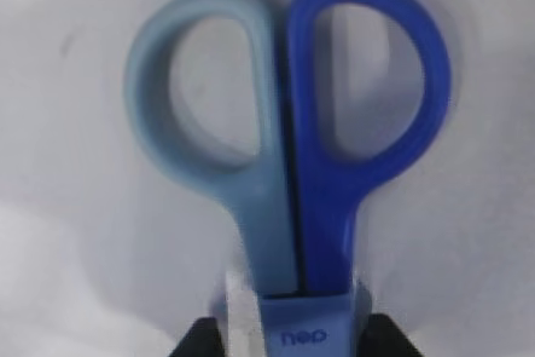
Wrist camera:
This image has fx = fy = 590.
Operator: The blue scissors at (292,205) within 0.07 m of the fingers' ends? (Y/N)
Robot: Y
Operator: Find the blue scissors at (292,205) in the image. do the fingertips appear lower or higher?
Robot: lower
